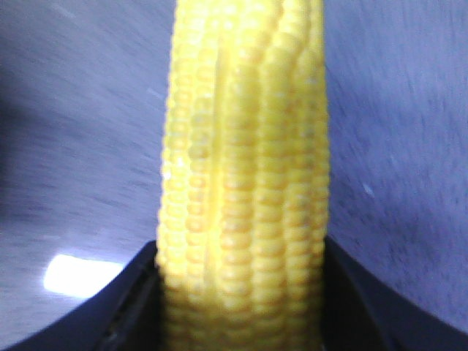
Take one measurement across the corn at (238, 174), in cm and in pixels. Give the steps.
Physical size: about 4.2 cm
Endpoints: (162, 172), (328, 178)
Size in the image = sqrt((328 - 162)^2 + (178 - 172)^2) = 166 px
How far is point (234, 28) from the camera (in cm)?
8.3
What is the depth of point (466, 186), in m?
0.238
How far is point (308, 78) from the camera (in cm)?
8.7
